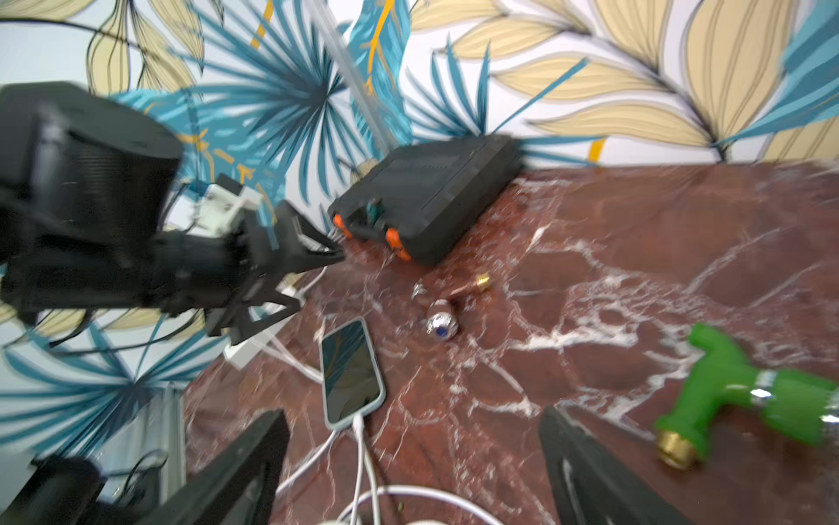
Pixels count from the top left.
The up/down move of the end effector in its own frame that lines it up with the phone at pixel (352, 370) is 9 in down.
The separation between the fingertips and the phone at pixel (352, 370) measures 13 in.
